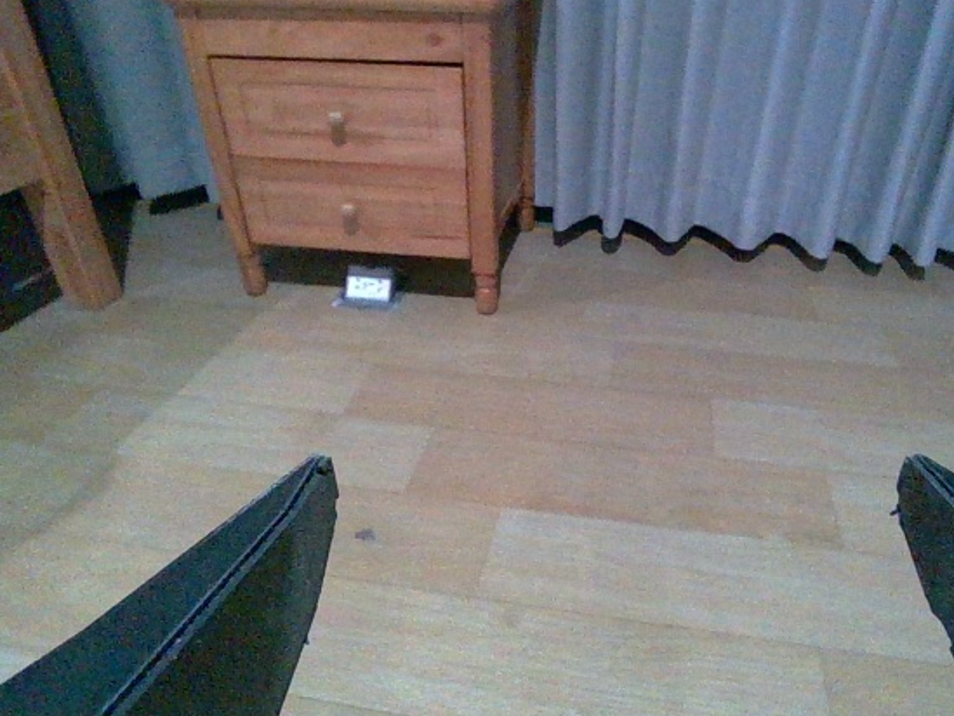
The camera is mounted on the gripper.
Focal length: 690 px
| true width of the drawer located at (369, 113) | 14 centimeters |
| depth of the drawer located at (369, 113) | 97 centimeters |
